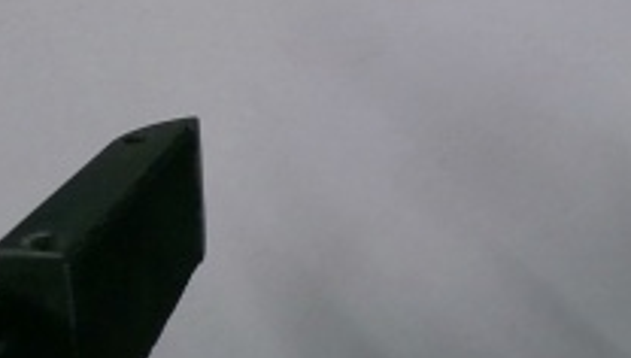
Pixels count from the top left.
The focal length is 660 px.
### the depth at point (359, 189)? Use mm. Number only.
146

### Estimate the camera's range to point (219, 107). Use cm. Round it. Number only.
17

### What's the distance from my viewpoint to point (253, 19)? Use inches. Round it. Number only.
7

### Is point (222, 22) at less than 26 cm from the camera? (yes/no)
Yes.

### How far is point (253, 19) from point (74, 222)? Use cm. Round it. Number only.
12

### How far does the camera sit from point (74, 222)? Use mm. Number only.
71

